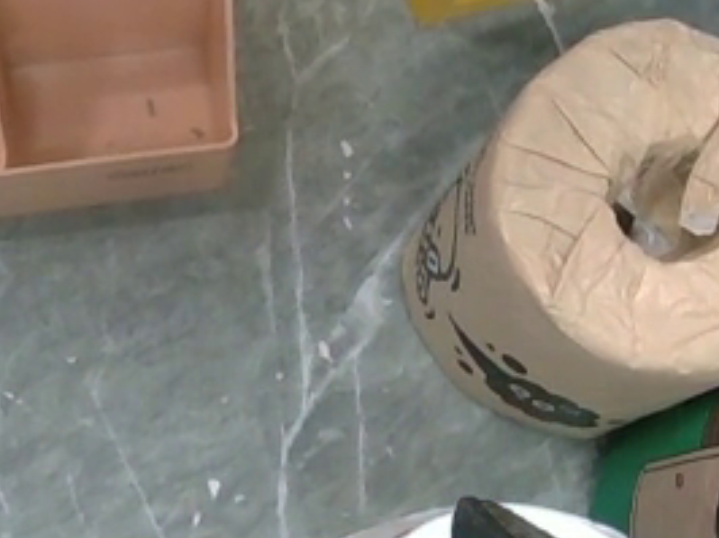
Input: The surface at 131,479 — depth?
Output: 38.0 cm
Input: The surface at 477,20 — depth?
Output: 46.1 cm
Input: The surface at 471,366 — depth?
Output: 38.8 cm
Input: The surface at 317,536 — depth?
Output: 38.8 cm
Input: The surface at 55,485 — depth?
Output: 37.4 cm
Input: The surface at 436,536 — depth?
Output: 28.1 cm
